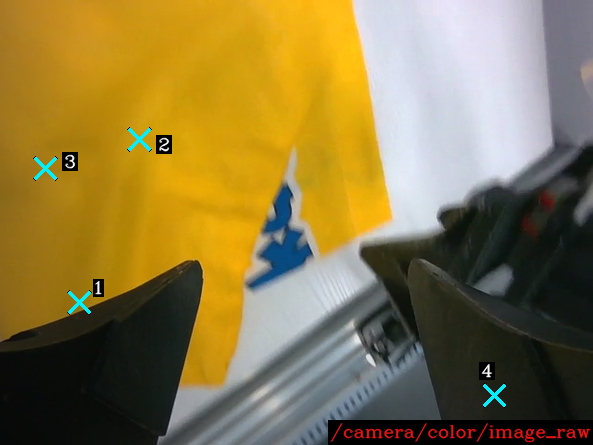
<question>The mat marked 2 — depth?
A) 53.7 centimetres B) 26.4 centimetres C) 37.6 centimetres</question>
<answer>B</answer>
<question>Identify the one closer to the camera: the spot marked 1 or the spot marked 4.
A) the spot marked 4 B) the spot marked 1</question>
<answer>A</answer>
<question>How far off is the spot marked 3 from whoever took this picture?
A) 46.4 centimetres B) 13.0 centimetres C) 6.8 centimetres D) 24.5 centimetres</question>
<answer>D</answer>
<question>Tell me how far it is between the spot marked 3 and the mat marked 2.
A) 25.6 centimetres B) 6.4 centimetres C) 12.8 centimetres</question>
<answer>B</answer>
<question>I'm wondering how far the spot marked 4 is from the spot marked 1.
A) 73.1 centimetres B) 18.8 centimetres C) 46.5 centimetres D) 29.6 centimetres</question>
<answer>D</answer>
